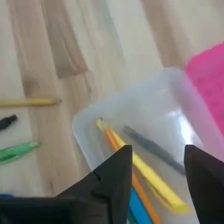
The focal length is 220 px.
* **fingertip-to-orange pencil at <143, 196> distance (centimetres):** 13
